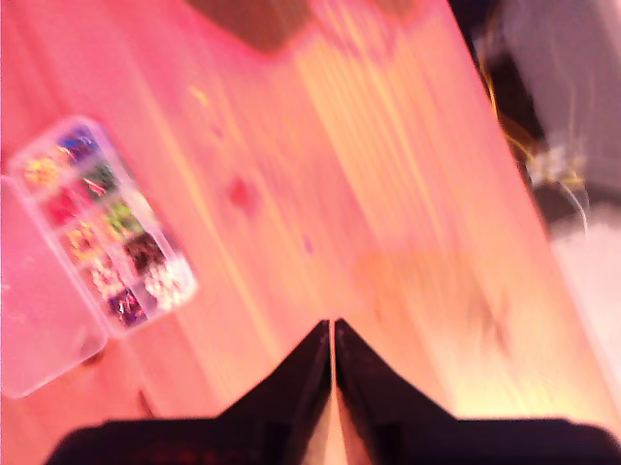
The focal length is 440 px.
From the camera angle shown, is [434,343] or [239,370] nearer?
[434,343]

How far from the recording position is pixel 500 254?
252mm

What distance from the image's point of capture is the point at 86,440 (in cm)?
5.6

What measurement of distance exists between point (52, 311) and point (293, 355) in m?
0.259

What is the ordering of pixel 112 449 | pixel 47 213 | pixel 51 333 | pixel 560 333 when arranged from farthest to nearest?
pixel 51 333, pixel 47 213, pixel 560 333, pixel 112 449

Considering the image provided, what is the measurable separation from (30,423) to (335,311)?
24.0 centimetres

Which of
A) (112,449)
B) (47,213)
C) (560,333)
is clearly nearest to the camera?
(112,449)

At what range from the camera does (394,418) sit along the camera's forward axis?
0.078 m

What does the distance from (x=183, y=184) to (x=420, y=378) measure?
0.619 feet

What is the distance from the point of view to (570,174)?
0.240m

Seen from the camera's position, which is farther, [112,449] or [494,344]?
[494,344]

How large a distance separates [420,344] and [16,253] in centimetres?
27.0

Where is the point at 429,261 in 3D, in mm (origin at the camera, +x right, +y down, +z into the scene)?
(66, 14, 258)

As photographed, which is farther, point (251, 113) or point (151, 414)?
point (151, 414)

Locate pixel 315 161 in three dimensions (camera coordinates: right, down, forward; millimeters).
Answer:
(-1, -45, 258)

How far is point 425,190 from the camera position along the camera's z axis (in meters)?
0.252

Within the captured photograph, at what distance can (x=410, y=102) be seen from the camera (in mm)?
245

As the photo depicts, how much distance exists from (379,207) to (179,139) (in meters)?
0.128

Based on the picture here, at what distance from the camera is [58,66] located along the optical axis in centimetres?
27.1

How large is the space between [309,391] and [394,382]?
0.72 inches

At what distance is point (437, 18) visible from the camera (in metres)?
0.236

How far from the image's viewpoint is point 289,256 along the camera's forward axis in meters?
0.270

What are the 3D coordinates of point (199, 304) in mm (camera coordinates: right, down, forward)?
(-76, 43, 283)
